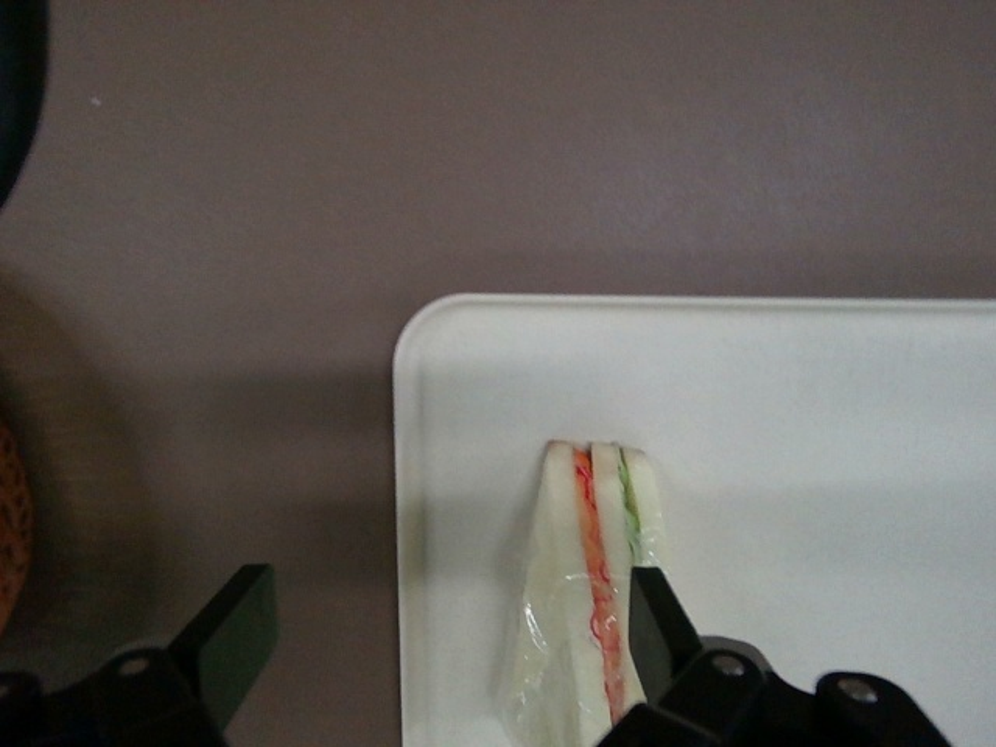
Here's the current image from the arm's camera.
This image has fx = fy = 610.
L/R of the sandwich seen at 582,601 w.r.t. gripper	Right
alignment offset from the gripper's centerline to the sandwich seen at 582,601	0.04m right, then 0.05m down
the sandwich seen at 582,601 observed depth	0.24m
